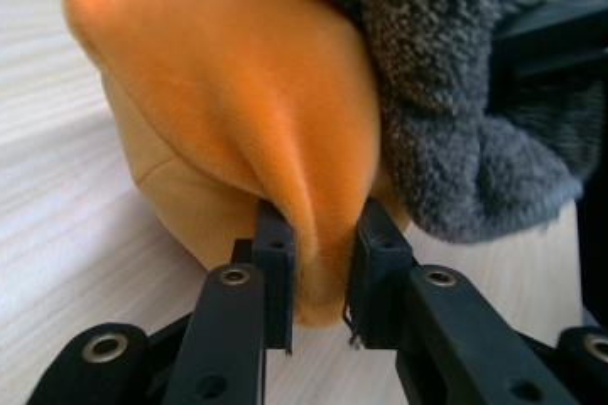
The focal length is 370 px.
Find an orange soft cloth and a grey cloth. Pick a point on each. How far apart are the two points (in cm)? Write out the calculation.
Orange soft cloth: pixel (240, 78), depth ≈ 9.8 cm
Grey cloth: pixel (488, 171), depth ≈ 9.5 cm
Difference across the image ≈ 6.9 cm
Depth difference = 9.8 - 9.5 = 0.3 cm
Straight-line distance = √(difference across the image² + depth difference²) = √(6.9² + 0.3²) = 6.9 cm
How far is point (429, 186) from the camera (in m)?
0.093
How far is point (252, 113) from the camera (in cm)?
9.8
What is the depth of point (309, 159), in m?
0.084
